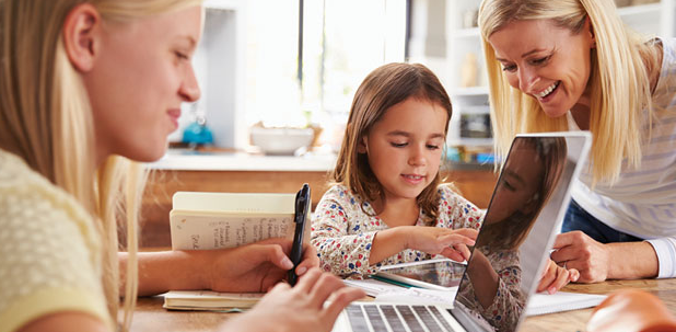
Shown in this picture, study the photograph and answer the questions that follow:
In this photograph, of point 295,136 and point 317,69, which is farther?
point 317,69

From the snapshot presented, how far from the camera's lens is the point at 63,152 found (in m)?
0.59

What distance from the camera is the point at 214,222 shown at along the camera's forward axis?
1023 mm

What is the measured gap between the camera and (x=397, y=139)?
152 centimetres

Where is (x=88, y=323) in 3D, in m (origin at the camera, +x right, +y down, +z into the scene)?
(-0.18, 0.11, 0.47)

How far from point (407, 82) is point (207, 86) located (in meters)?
3.38

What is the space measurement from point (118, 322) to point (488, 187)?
2555 millimetres

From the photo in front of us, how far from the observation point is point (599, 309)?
2.29 feet

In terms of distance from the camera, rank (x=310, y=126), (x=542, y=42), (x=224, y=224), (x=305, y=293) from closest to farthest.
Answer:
(x=305, y=293) → (x=224, y=224) → (x=542, y=42) → (x=310, y=126)

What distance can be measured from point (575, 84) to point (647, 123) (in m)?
0.24

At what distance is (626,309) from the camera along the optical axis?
0.64 m

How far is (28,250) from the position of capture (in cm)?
47

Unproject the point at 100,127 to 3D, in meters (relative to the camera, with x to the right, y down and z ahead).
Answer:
(-0.24, -0.04, 0.67)

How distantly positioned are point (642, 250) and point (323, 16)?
420 centimetres

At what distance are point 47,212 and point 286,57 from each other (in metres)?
4.66

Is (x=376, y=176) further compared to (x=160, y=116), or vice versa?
(x=376, y=176)

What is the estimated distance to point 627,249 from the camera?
1.23 meters

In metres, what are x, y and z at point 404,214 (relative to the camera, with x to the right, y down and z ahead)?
(0.17, 0.12, 1.62)

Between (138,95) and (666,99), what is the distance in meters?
1.22

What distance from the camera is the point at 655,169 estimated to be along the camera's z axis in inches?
59.2

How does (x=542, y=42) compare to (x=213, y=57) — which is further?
(x=213, y=57)

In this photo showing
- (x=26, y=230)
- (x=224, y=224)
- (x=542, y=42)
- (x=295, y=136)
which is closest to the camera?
(x=26, y=230)

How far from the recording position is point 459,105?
4.95 m
